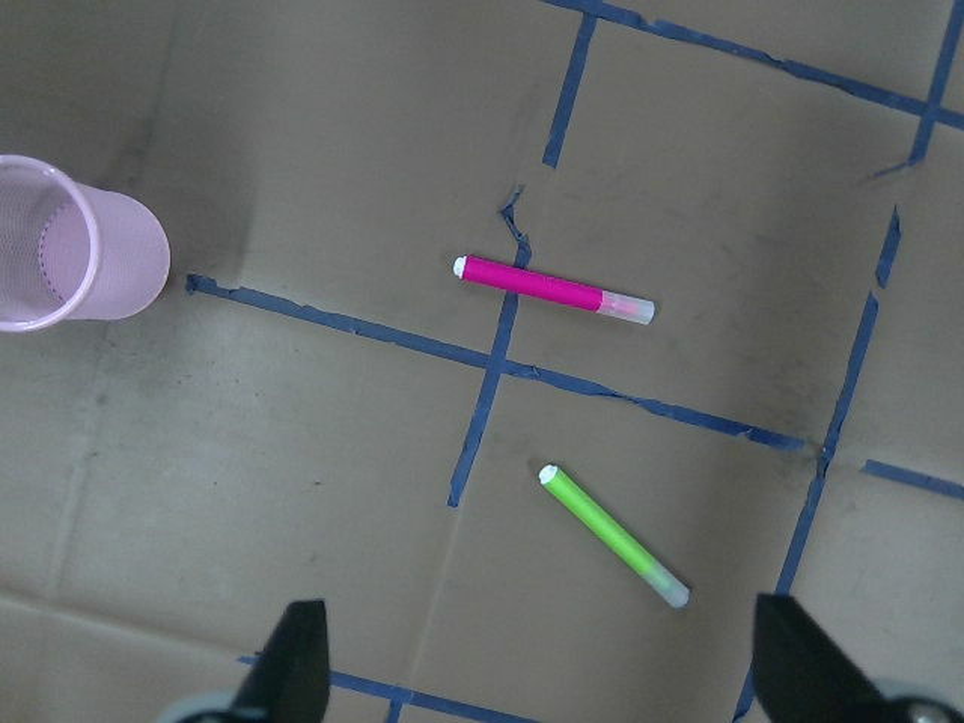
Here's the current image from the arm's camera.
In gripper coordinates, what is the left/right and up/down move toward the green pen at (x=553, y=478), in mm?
33 millimetres to the right / 47 millimetres down
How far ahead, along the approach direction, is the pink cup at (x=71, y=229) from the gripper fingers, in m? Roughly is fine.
0.30 metres
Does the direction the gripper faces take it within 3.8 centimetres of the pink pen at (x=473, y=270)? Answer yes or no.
no
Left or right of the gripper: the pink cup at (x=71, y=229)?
left
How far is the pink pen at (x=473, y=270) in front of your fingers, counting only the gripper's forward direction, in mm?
301 millimetres
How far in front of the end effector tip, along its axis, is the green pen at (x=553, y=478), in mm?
300 millimetres
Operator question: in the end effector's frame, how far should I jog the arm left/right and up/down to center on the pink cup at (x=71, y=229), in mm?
278 millimetres to the left / 116 millimetres up
